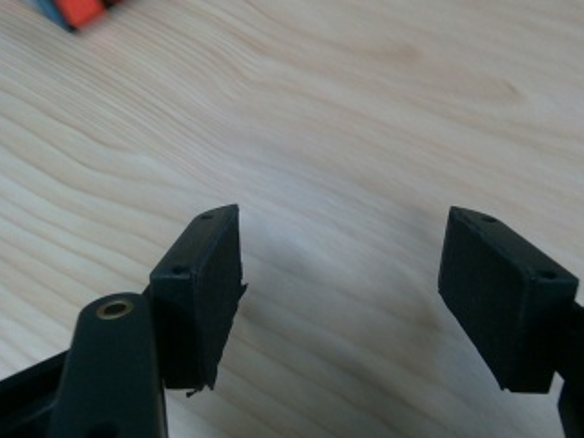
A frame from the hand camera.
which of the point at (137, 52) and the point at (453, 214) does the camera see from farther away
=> the point at (137, 52)
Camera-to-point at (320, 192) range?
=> about 0.130 m
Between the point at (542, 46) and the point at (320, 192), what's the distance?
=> about 0.115 m
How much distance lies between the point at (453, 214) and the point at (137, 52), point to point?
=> about 0.140 m
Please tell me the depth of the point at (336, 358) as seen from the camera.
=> about 0.106 m
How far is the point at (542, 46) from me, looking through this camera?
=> about 0.158 m
